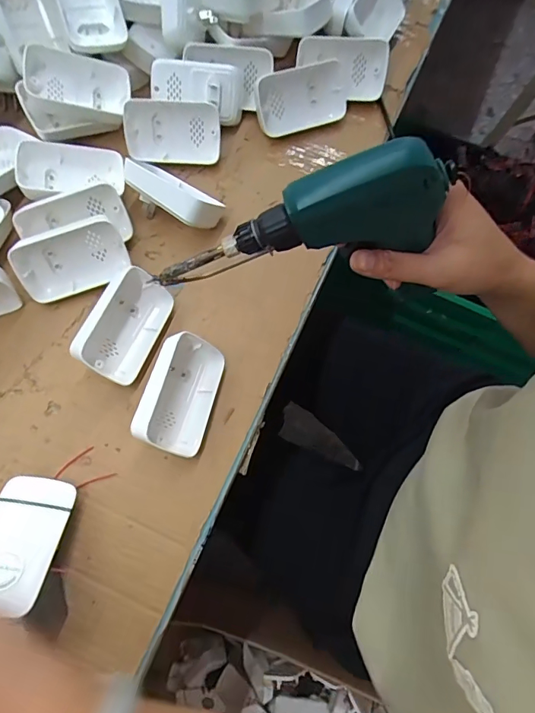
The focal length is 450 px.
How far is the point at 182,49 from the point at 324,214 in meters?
0.343

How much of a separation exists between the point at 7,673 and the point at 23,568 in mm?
129

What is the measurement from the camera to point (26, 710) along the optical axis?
0.678 feet

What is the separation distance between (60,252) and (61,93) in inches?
6.85

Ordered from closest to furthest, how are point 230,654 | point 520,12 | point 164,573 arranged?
point 164,573 < point 230,654 < point 520,12

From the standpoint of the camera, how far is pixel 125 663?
1.096ft

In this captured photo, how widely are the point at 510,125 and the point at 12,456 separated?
5.256ft

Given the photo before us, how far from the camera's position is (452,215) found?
307mm

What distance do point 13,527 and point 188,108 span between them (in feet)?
1.345

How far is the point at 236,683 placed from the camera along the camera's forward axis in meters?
0.890

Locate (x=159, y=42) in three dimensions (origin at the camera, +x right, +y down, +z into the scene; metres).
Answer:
(-0.110, -0.321, 0.465)

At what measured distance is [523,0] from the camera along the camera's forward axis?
1790mm

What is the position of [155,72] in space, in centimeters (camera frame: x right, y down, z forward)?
(-11.4, -28.9, 46.3)

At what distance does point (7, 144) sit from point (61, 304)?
0.197 meters

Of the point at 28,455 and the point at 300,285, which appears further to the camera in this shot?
the point at 300,285

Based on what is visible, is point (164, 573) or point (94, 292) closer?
point (164, 573)

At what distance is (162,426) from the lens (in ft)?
1.245

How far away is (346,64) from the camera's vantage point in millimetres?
481

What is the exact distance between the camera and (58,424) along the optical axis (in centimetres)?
39.7

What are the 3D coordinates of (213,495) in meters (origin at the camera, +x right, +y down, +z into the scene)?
(-0.046, 0.117, 0.385)

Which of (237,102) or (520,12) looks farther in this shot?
(520,12)

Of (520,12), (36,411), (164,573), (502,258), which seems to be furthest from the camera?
(520,12)

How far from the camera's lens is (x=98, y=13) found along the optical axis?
453 mm
